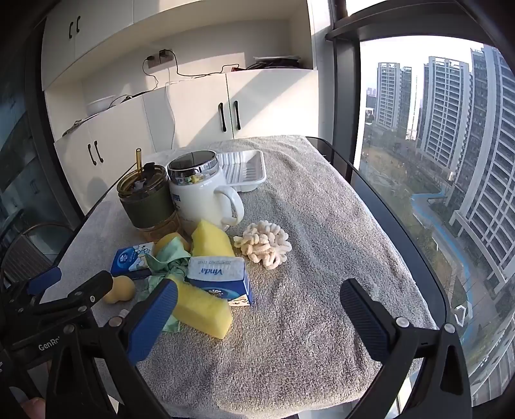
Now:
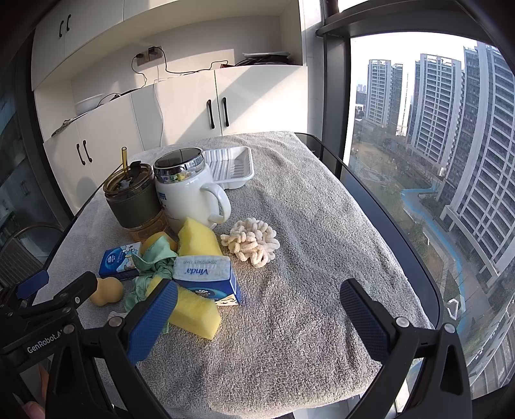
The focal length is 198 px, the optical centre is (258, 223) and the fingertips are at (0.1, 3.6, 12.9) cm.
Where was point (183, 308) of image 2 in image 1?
[197, 307]
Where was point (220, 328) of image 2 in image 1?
[232, 328]
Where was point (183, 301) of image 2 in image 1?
[197, 300]
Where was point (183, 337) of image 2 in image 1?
[194, 336]
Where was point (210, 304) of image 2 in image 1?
[223, 303]
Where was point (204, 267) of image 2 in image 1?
[218, 268]
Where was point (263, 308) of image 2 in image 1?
[274, 309]
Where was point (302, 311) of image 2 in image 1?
[312, 312]
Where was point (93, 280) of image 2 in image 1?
[108, 279]
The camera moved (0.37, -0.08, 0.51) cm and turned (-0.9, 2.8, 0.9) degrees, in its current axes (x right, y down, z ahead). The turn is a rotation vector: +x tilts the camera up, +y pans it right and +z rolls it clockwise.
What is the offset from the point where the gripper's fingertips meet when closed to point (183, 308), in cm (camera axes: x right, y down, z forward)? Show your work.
Same point in image 1: (197, 307)
Lens distortion: too large to triangulate
Depth by eye: about 15.4 cm
Right of the camera: about -6.6 cm
Down from the camera: about 7.4 cm
Offset = (right, down, depth) - fingertips = (-6.6, 7.4, 15.4) - (0.1, 3.6, 12.9) = (-6.7, 3.8, 2.5) cm
Would the fingertips close on that exact spot? no
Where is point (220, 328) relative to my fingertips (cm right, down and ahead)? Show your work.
Same point in image 1: (232, 328)
Lens distortion: too large to triangulate
Depth by eye: about 19.0 cm
Right of the camera: about -4.0 cm
Down from the camera: about 11.3 cm
Offset = (right, down, depth) - fingertips = (-4.0, 11.3, 19.0) - (0.1, 3.6, 12.9) = (-4.1, 7.7, 6.1) cm
Would the fingertips close on that exact spot? no
